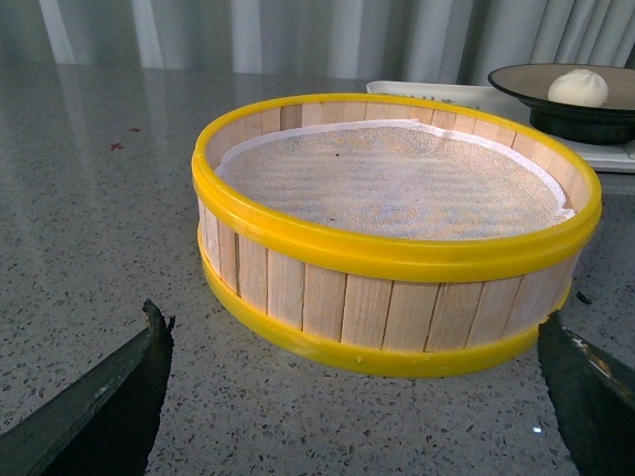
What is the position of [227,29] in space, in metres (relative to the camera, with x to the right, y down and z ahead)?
(-0.142, -0.331, 0.696)

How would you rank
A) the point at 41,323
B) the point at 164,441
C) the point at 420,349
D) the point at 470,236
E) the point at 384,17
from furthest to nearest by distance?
the point at 384,17
the point at 470,236
the point at 41,323
the point at 420,349
the point at 164,441

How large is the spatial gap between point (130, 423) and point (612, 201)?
40.9 cm

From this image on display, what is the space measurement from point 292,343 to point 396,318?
1.97 inches

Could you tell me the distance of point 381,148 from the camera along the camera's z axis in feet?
1.140

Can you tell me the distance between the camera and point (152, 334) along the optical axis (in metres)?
0.089

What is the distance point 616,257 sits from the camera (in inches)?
11.50

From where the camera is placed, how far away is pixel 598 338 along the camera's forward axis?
0.224 m

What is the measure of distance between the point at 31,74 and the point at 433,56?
607 millimetres

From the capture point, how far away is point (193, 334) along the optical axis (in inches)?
8.23

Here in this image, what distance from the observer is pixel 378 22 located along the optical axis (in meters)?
0.681

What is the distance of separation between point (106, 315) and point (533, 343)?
0.683ft

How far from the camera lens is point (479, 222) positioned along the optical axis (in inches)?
10.26

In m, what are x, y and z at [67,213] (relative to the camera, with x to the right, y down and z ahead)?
(-0.171, -0.017, 0.297)

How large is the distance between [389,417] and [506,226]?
13.9cm

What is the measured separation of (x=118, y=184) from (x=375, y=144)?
0.203m

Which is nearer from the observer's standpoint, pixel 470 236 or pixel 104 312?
pixel 104 312

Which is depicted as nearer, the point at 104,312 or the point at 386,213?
the point at 104,312

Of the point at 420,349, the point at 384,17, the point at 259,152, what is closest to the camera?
the point at 420,349

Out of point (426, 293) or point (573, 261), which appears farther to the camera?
point (573, 261)

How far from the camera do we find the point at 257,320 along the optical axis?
0.204 metres

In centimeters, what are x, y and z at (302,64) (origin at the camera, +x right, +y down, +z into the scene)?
(-2.5, -28.7, 73.0)

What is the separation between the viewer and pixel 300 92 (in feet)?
2.090
